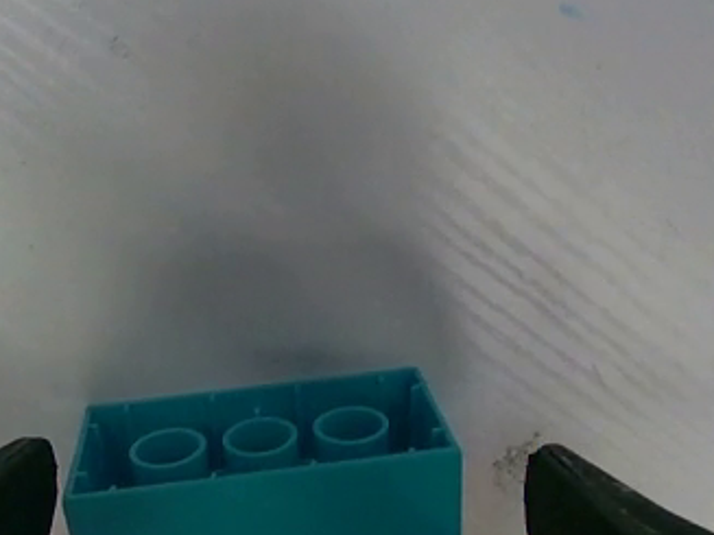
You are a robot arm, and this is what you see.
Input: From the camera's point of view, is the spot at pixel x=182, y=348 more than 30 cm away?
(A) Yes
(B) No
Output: (B)
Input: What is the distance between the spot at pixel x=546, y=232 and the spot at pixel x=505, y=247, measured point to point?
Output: 0.8 cm
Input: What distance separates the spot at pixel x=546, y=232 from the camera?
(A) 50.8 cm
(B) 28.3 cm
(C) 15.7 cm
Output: (C)
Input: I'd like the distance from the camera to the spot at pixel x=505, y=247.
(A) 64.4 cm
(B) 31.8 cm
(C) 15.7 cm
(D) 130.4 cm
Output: (C)
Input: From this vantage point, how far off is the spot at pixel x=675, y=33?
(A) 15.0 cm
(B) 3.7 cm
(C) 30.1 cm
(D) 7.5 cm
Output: (A)
